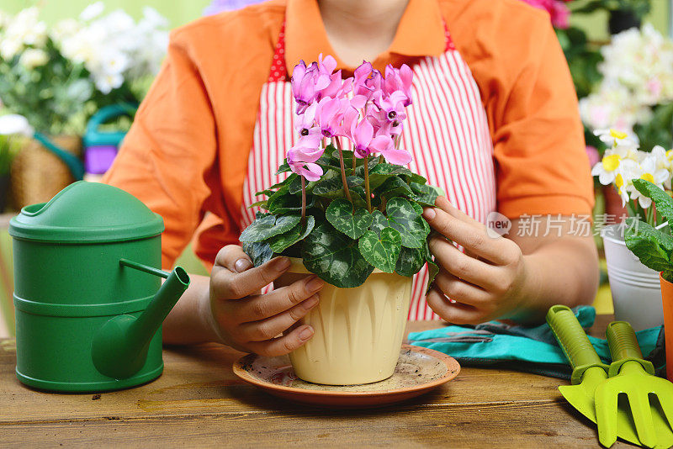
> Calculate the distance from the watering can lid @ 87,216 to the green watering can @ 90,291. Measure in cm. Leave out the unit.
6.2
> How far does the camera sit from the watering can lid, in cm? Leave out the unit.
90.7
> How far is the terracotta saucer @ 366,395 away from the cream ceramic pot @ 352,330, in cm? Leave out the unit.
5.6
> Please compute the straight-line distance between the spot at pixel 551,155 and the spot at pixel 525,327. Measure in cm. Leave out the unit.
27.0
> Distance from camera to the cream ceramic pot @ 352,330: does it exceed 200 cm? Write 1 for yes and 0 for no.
0
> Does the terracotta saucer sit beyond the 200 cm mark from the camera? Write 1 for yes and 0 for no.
0
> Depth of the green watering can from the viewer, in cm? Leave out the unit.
90.7
